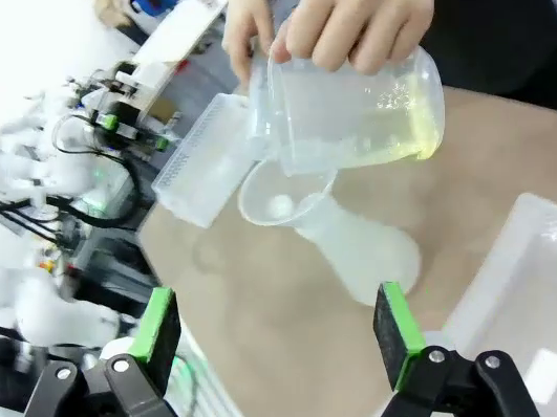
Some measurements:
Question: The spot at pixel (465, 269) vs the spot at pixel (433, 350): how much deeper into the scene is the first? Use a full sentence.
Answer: The depth of the spot at pixel (465, 269) minus the depth of the spot at pixel (433, 350) comes out to 30.0 centimeters.

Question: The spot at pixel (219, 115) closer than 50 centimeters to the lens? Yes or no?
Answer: no

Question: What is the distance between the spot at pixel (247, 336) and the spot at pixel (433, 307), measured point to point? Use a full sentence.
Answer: A string stretched from the spot at pixel (247, 336) to the spot at pixel (433, 307) would measure 29.6 centimeters.

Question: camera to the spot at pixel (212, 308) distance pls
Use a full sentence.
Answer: The camera is separated from the spot at pixel (212, 308) by 65.8 centimeters.

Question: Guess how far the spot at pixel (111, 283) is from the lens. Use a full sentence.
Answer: The distance from the camera to the spot at pixel (111, 283) is 201.0 centimeters.

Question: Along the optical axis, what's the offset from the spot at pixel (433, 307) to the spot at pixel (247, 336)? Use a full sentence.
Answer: Compared with the spot at pixel (433, 307), the spot at pixel (247, 336) is farther from the lens by 16.5 centimeters.

